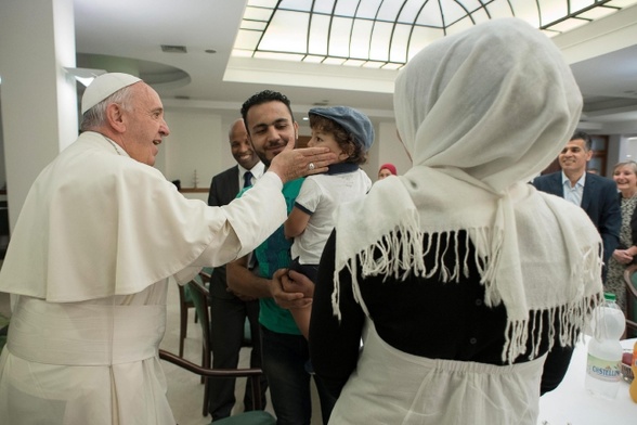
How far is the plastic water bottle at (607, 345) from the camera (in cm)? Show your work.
Edges: (610, 293), (602, 396)
True size ~ 34.0 cm
Apparent size = sqrt((610 - 602)**2 + (396 - 293)**2) = 103 px
Focal length ~ 390 px
Distance from the camera = focal length * true size / apparent size = 390 * 34.0 / 103 = 128.7 cm
